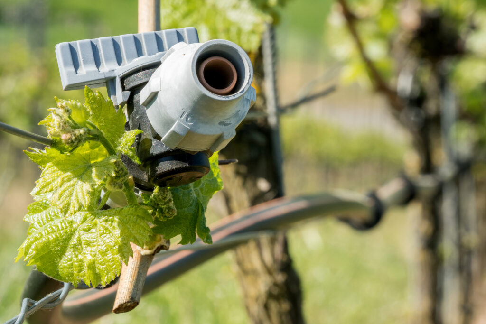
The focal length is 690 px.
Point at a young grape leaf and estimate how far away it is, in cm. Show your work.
Pixel: (83, 242)
Edges: (19, 247), (151, 235)
Span in the image = √((151 - 19)² + (247 - 235)²) = 133 px
True span ≈ 5.5 cm
Distance = focal length · true span / span in the image = 690 · 5.5 / 133 = 28.5 cm
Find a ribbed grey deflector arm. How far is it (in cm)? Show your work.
Pixel: (115, 58)
Edges: (60, 73), (197, 35)
Span in the image = √((197 - 60)² + (73 - 35)²) = 142 px
True span ≈ 6.2 cm
Distance = focal length · true span / span in the image = 690 · 6.2 / 142 = 30.1 cm
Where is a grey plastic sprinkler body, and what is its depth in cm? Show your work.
Pixel: (166, 96)
Edges: (60, 43), (234, 134)
Span in the image = √((234 - 60)² + (134 - 43)²) = 196 px
True span ≈ 8.1 cm
Distance = focal length · true span / span in the image = 690 · 8.1 / 196 = 28.5 cm
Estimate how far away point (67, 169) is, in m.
0.28
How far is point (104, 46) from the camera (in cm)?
30.3
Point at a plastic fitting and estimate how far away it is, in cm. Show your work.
Pixel: (199, 95)
Edges: (161, 141), (238, 46)
Span in the image = √((238 - 161)² + (141 - 46)²) = 122 px
True span ≈ 4.8 cm
Distance = focal length · true span / span in the image = 690 · 4.8 / 122 = 27.1 cm
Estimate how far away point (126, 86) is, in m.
0.30
